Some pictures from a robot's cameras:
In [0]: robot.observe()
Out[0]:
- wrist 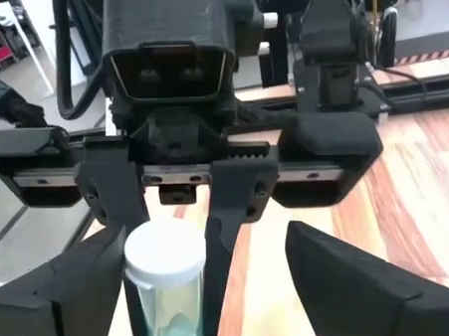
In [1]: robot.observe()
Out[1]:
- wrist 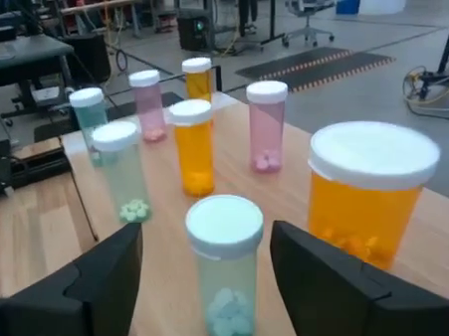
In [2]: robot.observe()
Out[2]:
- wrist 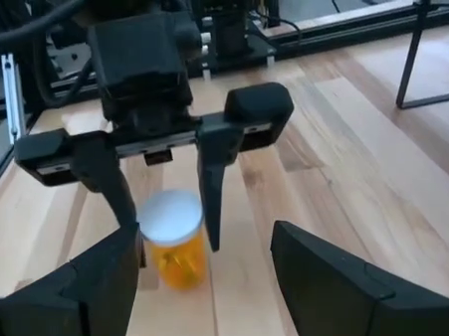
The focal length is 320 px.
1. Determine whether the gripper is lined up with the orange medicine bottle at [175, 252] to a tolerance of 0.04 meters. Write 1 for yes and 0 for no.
0
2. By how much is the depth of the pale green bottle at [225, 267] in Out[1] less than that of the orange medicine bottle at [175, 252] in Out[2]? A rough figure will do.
0.11 meters.
